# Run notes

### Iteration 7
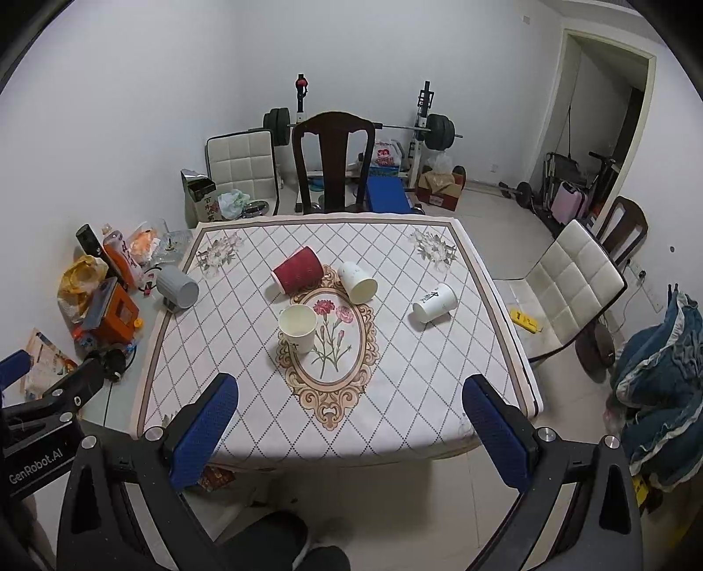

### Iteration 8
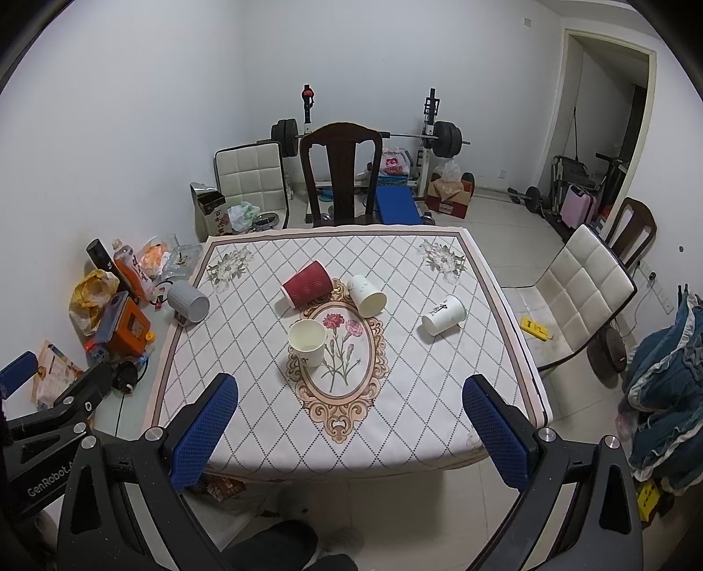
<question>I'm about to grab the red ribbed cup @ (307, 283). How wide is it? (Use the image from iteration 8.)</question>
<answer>About 11.0 cm.</answer>
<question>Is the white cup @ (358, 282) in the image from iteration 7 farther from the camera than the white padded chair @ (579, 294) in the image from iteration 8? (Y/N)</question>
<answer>N.</answer>
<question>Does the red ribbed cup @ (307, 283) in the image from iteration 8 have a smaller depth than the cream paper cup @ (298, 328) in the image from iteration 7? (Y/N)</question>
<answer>N.</answer>
